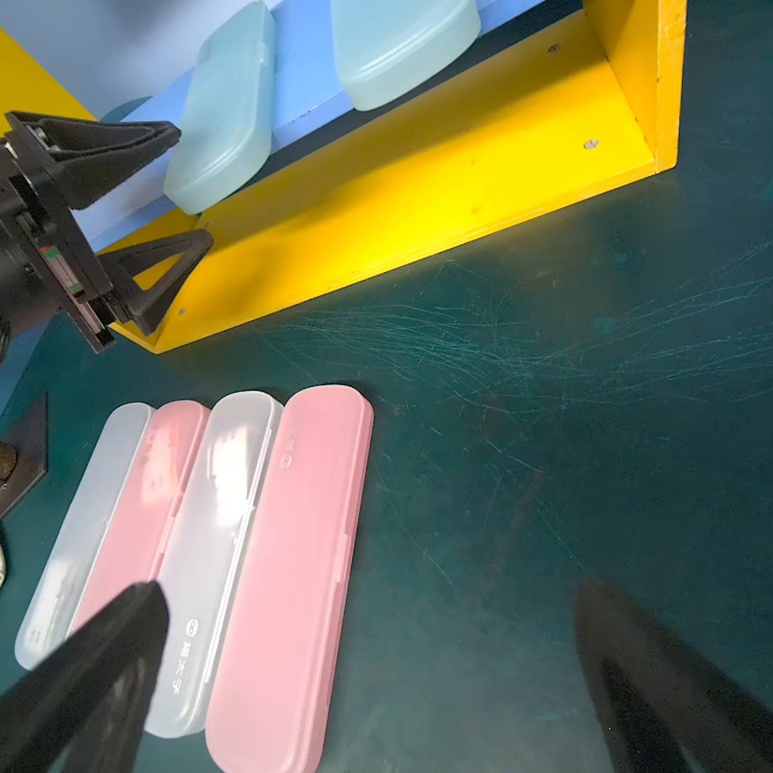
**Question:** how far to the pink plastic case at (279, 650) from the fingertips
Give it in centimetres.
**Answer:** Around 20.4 centimetres.

